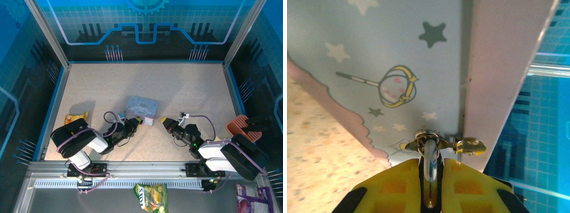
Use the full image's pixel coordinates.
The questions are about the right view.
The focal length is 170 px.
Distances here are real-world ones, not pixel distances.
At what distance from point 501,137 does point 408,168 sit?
0.709 m

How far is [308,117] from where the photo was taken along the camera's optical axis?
9.2cm

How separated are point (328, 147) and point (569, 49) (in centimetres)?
84.5

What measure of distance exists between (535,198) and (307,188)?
2.415 feet

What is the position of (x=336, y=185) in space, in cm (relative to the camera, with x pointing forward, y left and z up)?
(12.1, 6.5, -5.6)

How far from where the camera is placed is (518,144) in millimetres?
685

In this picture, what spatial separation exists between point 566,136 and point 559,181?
0.171 m

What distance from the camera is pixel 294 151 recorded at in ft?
0.287

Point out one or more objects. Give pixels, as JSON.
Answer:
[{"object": "tin", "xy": [375, 66]}]

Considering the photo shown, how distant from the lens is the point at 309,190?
0.329ft

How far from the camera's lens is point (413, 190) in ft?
0.205

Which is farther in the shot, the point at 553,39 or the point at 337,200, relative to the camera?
the point at 553,39

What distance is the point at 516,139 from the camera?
0.693 meters

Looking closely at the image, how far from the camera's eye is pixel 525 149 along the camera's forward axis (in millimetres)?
673

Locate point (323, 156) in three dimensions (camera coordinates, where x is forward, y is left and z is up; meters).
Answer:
(0.106, 0.065, -0.031)

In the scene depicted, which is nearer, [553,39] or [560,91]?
[553,39]

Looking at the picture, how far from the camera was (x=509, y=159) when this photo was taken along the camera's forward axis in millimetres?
671

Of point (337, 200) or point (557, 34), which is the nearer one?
point (337, 200)
